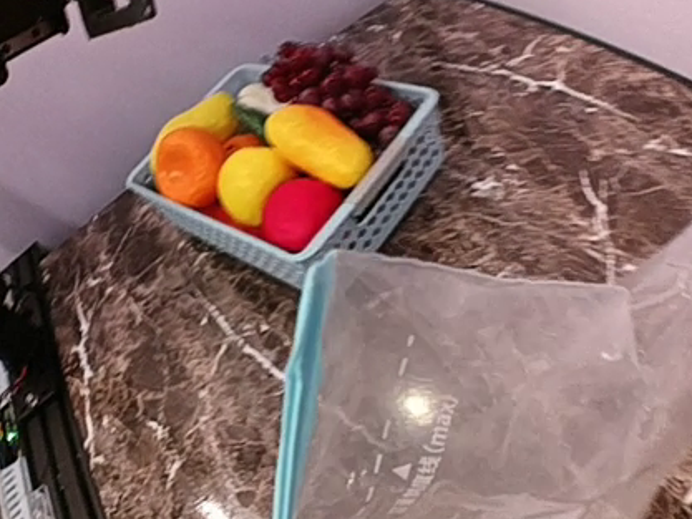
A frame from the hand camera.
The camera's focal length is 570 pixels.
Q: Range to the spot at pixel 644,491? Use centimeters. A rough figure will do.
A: 31cm
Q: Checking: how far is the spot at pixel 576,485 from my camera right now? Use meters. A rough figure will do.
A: 0.34m
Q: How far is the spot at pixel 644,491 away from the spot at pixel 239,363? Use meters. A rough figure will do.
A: 0.35m
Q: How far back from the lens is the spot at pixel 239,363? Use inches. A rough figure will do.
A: 20in
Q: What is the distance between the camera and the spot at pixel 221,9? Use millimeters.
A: 736mm
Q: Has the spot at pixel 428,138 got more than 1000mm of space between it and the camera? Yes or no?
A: No
